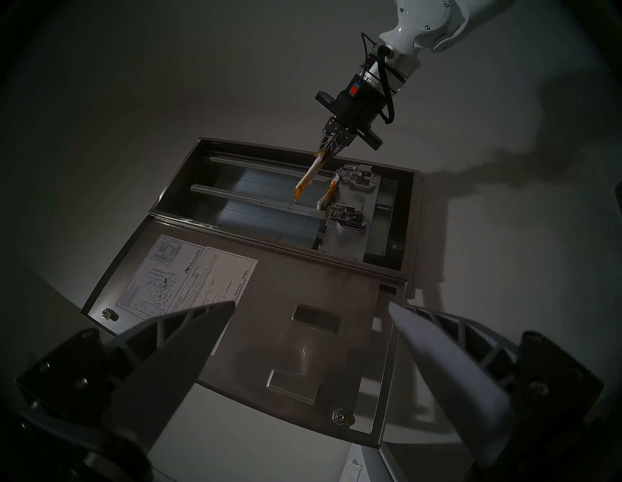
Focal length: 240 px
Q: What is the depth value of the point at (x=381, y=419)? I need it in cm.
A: 34.7 centimeters.
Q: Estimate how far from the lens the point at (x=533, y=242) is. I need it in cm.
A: 52.3 centimeters or so.
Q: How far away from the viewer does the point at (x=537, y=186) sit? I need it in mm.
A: 592 millimeters from the camera.
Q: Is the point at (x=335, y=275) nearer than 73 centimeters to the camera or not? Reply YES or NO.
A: YES
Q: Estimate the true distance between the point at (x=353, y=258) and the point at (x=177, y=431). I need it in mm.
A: They're about 698 millimeters apart.
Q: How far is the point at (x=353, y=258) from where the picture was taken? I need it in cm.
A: About 50.9 centimeters.
